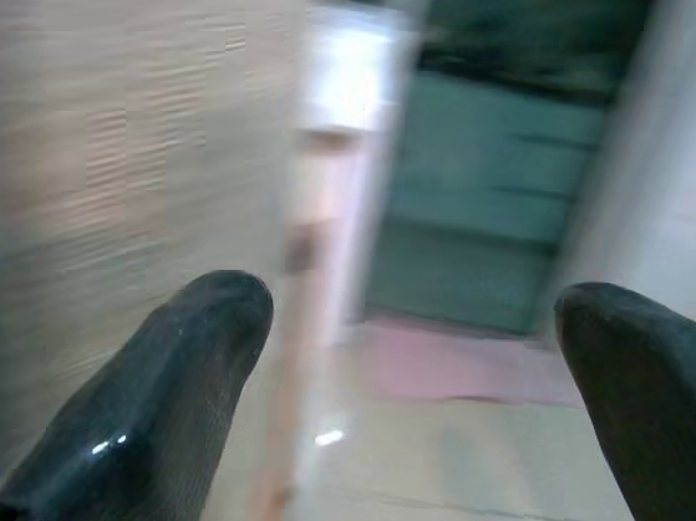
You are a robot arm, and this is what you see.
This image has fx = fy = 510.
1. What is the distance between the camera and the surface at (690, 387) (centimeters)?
6.3 centimeters
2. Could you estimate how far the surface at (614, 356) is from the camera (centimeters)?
7.9 centimeters
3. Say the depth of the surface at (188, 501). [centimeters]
7.0 centimeters
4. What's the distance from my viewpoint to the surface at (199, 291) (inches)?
3.5 inches
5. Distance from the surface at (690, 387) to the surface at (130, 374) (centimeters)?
7.1 centimeters
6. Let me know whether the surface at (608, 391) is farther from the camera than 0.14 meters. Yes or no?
no
